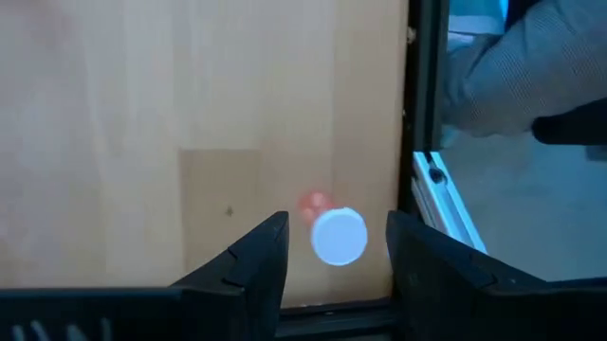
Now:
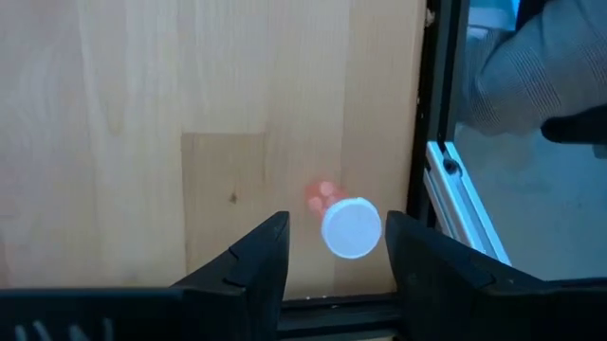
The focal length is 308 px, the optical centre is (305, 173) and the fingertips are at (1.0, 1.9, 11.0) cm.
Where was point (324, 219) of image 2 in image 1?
[314, 229]
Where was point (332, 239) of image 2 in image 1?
[321, 248]
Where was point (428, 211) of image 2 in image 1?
[418, 218]
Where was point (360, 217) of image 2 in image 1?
[347, 226]
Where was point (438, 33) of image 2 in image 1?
[420, 47]
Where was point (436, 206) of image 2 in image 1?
[424, 214]
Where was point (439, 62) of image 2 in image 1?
[422, 74]
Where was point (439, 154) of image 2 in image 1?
[425, 164]
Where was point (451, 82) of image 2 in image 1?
[435, 92]
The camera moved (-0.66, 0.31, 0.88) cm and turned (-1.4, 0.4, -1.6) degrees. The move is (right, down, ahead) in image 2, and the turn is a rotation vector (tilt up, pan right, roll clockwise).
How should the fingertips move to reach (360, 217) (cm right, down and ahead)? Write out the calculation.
Match in image 1: (347, 226)
Lens distortion: small
With the camera's turn undone = (347, 226) rotated by (1.4, -0.4, 1.6) degrees = (343, 219)
Parallax in x = 343 - 360 = -17 px
Pixels from centre = 343 - 305 = 38 px
Depth = (focal length * move right - pixels from centre * move ahead) / parallax = (308 * (-0.66) - 38 * 0.88) / (-17) = (-203.28 - 33.44) / (-17) = -236.72 / (-17) = 13.9 cm
Right of the camera = (x - centre x) * depth / focal length = (360 - 305) * 13.9 / 308 = 2.5 cm
Down from the camera = (y - centre y) * depth / focal length = (217 - 173) * 13.9 / 308 = 2.0 cm
From the fingertips = (right, down, depth) - fingertips = (2.5, 2.0, 13.9) - (1.0, 1.9, 11.0) = (1.5, 0.1, 2.9) cm
Between the fingers? no
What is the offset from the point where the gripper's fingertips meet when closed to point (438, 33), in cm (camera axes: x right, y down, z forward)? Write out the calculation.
Match in image 1: (420, 47)
Lens distortion: small
With the camera's turn undone = (420, 47) rotated by (1.4, -0.4, 1.6) degrees = (422, 42)
Parallax in x = 422 - 438 = -16 px
Pixels from centre = 422 - 305 = 117 px
Depth = (focal length * move right - pixels from centre * move ahead) / parallax = (308 * (-0.66) - 117 * 0.88) / (-16) = (-203.28 - 102.96) / (-16) = -306.24 / (-16) = 19.1 cm
Right of the camera = (x - centre x) * depth / focal length = (438 - 305) * 19.1 / 308 = 8.2 cm
Down from the camera = (y - centre y) * depth / focal length = (33 - 173) * 19.1 / 308 = -8.7 cm
From the fingertips = (right, down, depth) - fingertips = (8.2, -8.7, 19.1) - (1.0, 1.9, 11.0) = (7.2, -10.6, 8.1) cm
Between the fingers? no
